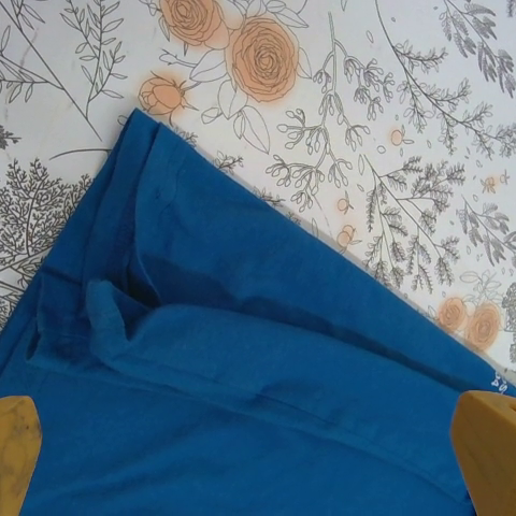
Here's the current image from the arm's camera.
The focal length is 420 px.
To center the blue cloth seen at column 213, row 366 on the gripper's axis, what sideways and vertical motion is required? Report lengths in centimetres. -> 1.4 left; 6.6 down
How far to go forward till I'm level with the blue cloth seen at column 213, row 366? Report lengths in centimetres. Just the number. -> 9.6
